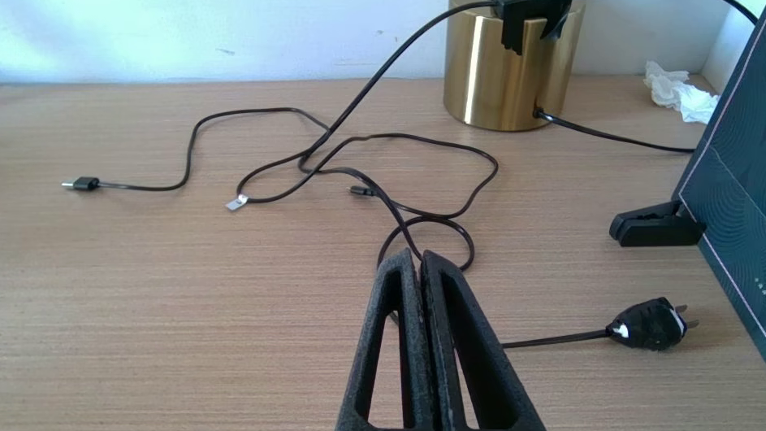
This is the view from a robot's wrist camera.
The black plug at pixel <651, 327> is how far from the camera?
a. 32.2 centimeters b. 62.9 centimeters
a
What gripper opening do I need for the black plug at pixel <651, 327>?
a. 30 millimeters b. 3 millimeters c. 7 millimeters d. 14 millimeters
a
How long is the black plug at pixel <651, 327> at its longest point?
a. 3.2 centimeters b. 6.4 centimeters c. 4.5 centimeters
c
